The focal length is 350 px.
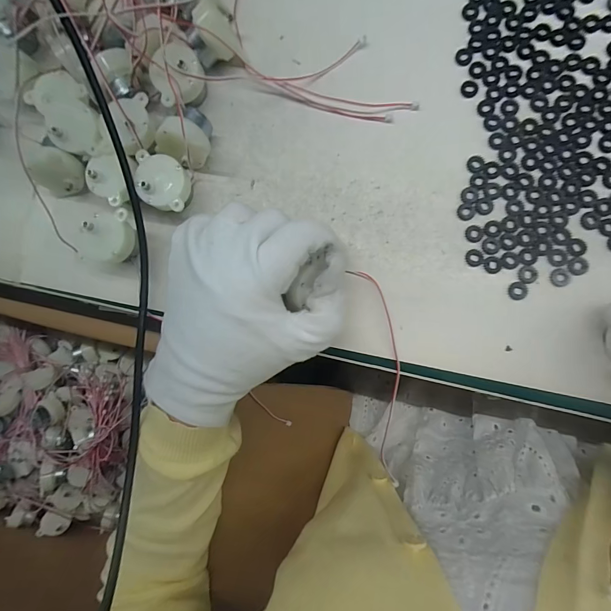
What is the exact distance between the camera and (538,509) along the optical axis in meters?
0.20

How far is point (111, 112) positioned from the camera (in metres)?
0.21

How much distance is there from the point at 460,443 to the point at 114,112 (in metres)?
0.34

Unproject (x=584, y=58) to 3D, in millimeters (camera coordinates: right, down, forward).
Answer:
(166, -148, 212)

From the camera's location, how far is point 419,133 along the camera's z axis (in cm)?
22.5

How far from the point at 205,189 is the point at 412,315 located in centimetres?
16.2

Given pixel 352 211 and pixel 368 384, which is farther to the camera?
pixel 368 384

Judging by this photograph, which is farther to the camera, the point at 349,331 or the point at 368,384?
the point at 368,384

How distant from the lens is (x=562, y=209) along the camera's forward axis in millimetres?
210

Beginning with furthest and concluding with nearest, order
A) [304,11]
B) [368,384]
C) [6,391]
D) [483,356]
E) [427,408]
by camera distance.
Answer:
[6,391] → [368,384] → [427,408] → [304,11] → [483,356]

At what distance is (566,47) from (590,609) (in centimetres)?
29.3

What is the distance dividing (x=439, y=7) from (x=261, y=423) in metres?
0.33

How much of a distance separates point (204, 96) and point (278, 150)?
66 mm

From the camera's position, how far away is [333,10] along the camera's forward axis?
237 millimetres

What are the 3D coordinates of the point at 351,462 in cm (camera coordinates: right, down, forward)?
(4.1, 14.0, 31.5)

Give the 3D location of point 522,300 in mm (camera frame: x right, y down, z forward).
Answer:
(128, -3, 209)

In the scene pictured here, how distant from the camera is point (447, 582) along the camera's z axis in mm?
174

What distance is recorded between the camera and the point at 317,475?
1.122ft

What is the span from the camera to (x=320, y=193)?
0.23m

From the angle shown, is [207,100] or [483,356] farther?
[207,100]

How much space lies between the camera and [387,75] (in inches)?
9.09

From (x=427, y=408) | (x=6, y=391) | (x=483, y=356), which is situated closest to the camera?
(x=483, y=356)

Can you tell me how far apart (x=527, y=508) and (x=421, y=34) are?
29.9cm
